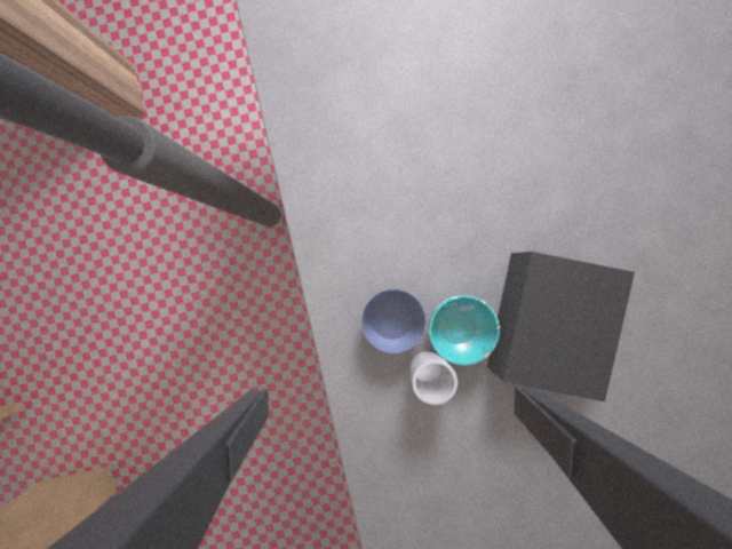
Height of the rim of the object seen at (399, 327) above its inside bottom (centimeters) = 4
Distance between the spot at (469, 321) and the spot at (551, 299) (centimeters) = 12
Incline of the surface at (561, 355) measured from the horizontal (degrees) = 0
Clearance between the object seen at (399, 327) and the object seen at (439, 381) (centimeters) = 2
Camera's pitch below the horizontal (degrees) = 88
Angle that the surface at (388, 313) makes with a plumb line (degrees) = 90
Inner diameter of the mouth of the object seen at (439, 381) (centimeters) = 6
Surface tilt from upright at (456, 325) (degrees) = 90
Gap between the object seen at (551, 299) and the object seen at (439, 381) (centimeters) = 6
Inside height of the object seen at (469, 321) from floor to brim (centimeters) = 4
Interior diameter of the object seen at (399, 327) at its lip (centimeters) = 9
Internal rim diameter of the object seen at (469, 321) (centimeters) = 10
